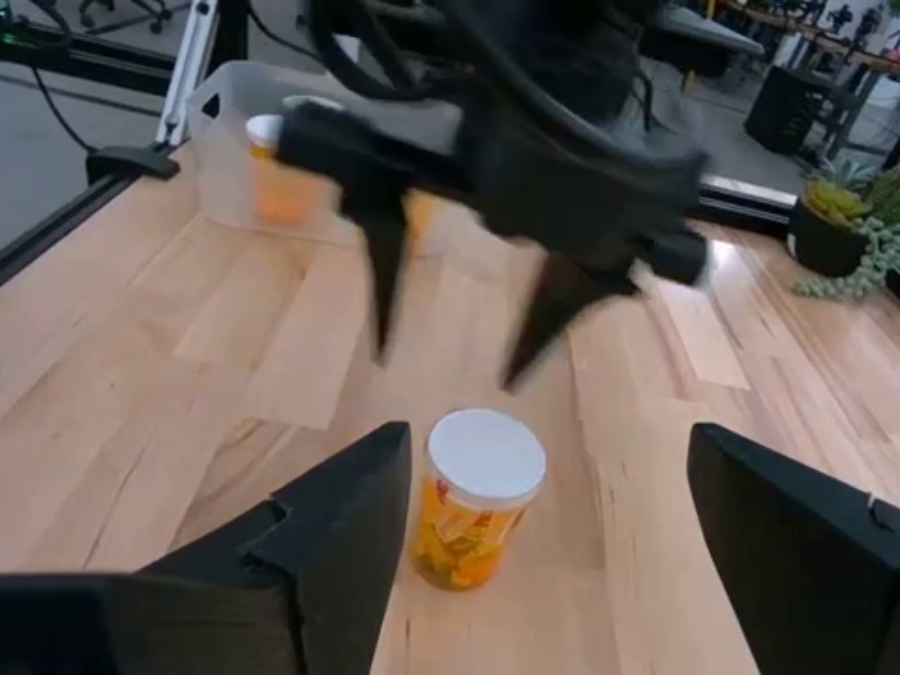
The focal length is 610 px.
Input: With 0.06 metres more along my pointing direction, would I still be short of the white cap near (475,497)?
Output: Yes
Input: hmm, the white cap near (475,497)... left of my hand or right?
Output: left
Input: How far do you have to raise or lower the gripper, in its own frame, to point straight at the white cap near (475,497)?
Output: Down 0.071 metres
